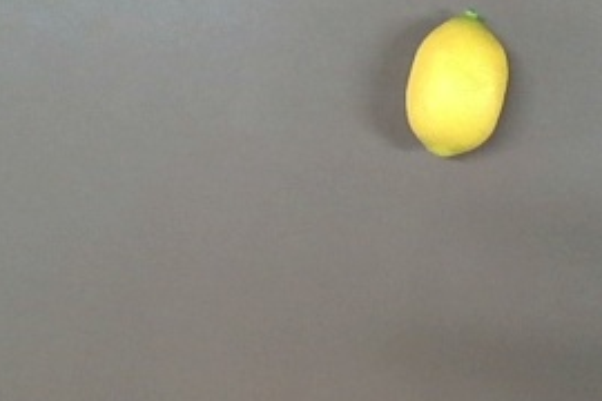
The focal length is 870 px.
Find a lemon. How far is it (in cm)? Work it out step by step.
Pixel: (455, 94)
Edges: (443, 154), (472, 12)
Size in pixels = √((472 − 443)² + (154 − 12)²) = 145 px
Physical size ≈ 9.2 cm
Distance from the camera = focal length × physical size ÷ size in pixels = 870 × 9.2 ÷ 145 = 55.2 cm
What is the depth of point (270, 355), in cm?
63.4
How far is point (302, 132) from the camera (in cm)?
59.8
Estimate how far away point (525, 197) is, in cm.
60.5
